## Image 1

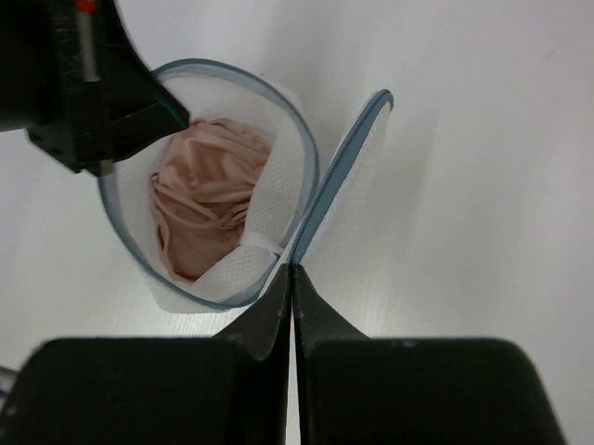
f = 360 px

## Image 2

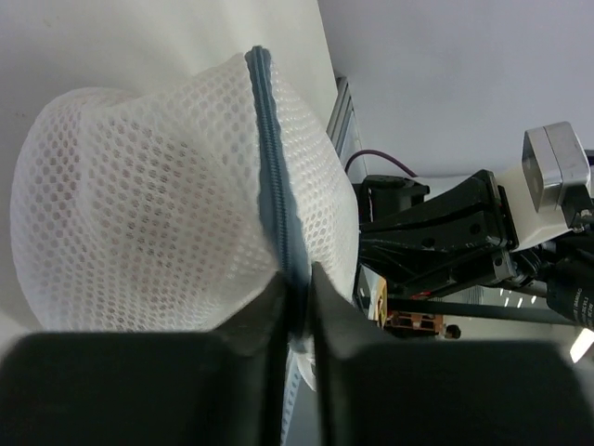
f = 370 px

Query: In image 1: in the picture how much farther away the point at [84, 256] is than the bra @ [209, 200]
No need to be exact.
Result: 6 centimeters more distance.
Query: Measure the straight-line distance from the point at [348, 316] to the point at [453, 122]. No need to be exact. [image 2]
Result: I get 77 centimeters.
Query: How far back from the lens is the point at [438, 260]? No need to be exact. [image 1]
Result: 33 centimeters from the camera.
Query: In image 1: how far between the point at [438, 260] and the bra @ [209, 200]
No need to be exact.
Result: I get 21 centimeters.
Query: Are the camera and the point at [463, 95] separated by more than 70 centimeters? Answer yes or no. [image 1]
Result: No
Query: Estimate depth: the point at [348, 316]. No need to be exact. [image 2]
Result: 9 centimeters from the camera.
